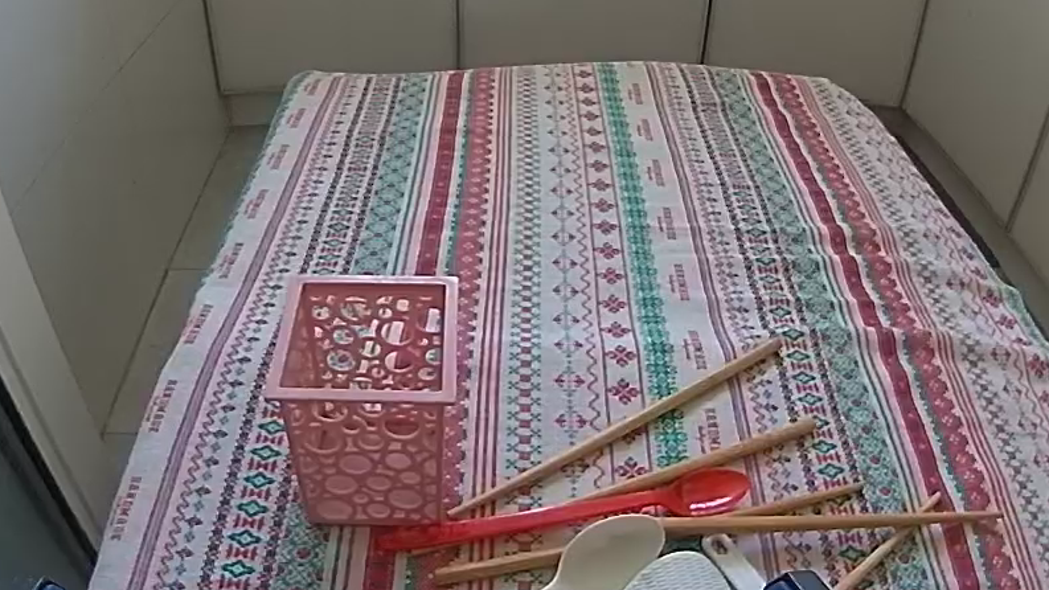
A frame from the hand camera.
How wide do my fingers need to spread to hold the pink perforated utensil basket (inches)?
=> Approx. 3.0 inches.
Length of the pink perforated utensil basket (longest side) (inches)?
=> Approx. 4.6 inches.
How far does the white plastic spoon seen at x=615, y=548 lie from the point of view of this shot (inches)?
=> Approx. 14.7 inches.
